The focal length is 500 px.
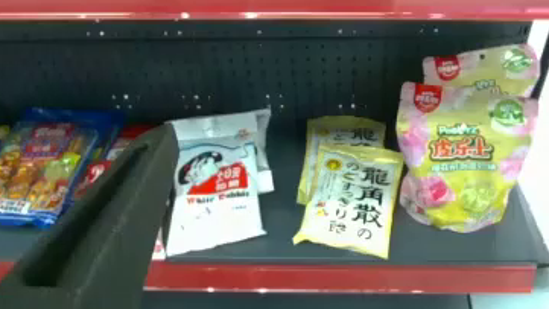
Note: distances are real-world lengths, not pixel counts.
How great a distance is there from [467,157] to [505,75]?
0.433ft

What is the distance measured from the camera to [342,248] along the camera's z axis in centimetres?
70.3

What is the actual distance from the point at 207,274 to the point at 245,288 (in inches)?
2.21

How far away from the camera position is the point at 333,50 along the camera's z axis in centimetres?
81.2

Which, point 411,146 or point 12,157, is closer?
point 411,146

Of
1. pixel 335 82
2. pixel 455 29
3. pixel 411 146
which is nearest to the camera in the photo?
pixel 411 146

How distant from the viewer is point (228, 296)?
114.4 centimetres

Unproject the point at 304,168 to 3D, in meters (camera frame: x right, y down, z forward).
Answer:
(0.053, 0.022, 0.811)

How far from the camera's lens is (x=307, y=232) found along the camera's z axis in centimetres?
71.1

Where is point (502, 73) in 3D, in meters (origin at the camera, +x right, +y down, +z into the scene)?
(0.317, -0.112, 0.670)

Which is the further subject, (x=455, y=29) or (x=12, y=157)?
(x=12, y=157)

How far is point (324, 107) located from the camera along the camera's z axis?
0.89 m

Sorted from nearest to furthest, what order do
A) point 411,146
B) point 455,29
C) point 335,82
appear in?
point 411,146 < point 455,29 < point 335,82

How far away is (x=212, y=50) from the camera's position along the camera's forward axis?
0.83 metres

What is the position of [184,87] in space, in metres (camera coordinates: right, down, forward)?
(-0.147, -0.114, 0.890)

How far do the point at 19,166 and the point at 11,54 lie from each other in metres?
0.19

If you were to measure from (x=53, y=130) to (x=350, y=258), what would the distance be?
54.3 centimetres

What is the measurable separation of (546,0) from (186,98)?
64.3 centimetres

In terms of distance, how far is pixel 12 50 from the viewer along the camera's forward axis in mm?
877

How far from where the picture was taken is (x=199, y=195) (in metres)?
0.76

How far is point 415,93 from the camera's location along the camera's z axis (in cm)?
64.8

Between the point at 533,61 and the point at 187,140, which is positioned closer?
the point at 533,61

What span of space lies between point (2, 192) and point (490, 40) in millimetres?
778
